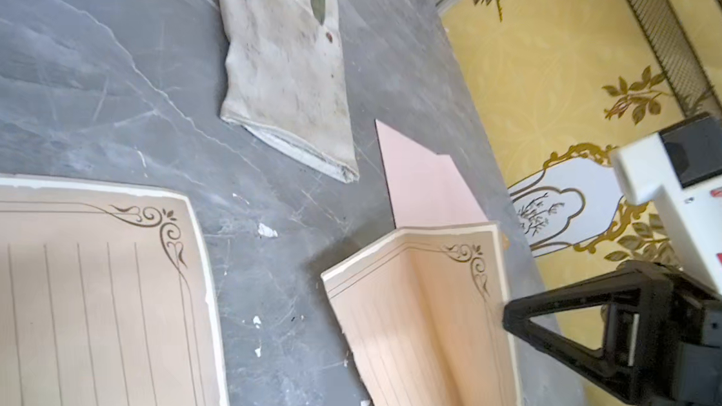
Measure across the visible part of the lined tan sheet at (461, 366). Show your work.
Actual size ≈ 10.1 cm
Opposite edges: (368, 390), (514, 354)
Size in pixels = √((514 − 368)² + (390 − 354)²) = 150 px
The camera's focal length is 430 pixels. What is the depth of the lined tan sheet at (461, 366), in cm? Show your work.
Distance = focal length × actual size / size in pixels = 430 × 10.1 / 150 = 29.0 cm
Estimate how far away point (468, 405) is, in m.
0.323
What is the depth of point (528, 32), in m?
0.725
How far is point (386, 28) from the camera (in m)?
0.552
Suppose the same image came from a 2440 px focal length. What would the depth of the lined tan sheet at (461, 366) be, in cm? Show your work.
Distance = focal length × actual size / size in pixels = 2440 × 10.1 / 150 = 164.3 cm
